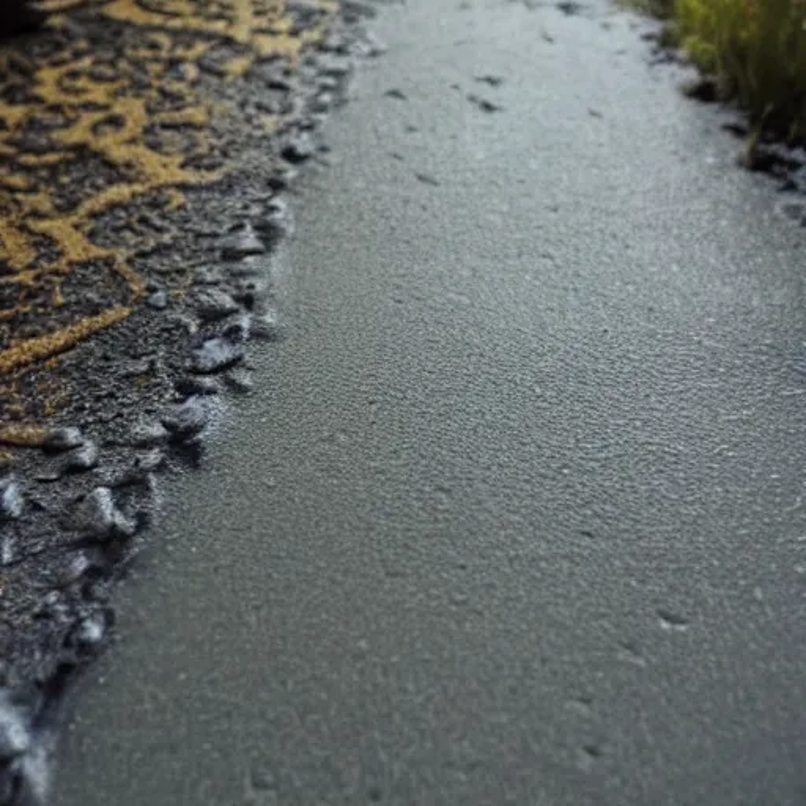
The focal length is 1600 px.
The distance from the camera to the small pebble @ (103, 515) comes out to seventy-five centimetres.
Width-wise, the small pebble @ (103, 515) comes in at two centimetres.
